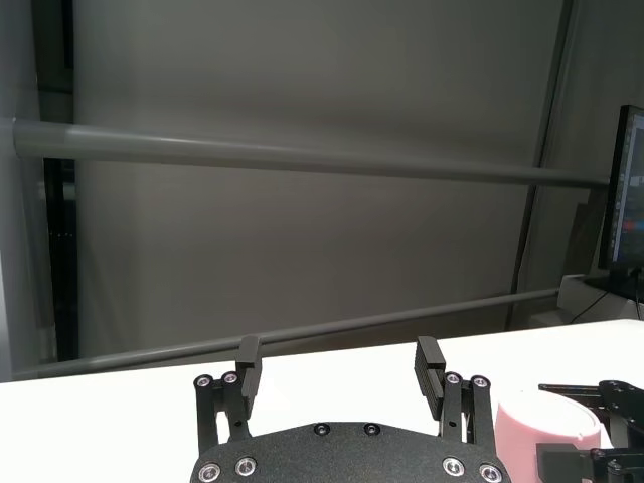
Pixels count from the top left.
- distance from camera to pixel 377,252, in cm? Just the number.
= 107.0
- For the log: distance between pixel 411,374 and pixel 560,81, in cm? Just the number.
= 121.7
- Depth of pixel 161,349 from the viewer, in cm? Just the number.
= 65.8
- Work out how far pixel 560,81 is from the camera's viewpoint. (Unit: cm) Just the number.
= 123.1
